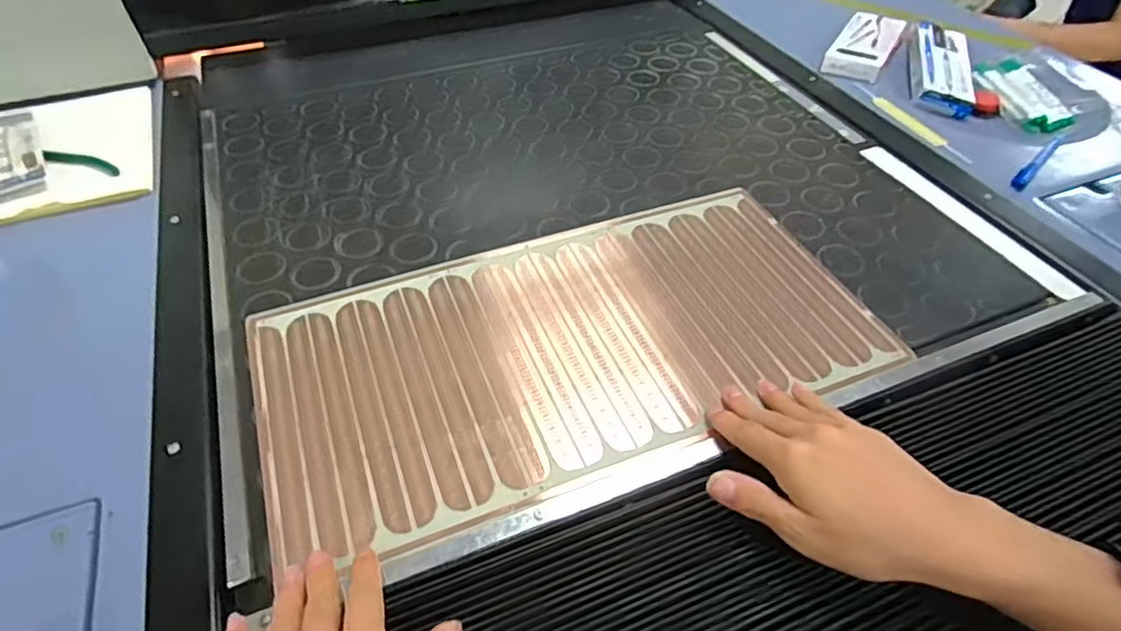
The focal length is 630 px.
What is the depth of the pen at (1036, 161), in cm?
67.9
